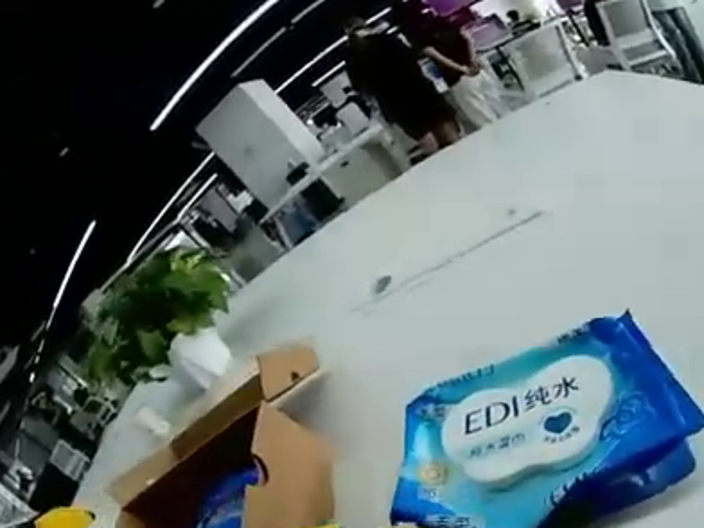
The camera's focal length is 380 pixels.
1. Let me check the distance from the box at (x=282, y=489) to the spot at pixel (x=491, y=512).
[A] 0.455 metres [B] 0.261 metres [C] 0.086 metres [D] 0.150 metres
D
2. I want to know how far the wipes pack at (x=552, y=422) is from the camera.
[A] 0.166 metres [B] 0.040 metres [C] 0.019 metres [D] 0.081 metres
A
3. How far away from the viewer does the box at (x=282, y=489) sit?
[A] 1.880 metres [B] 0.464 metres [C] 0.231 metres [D] 0.934 metres
C
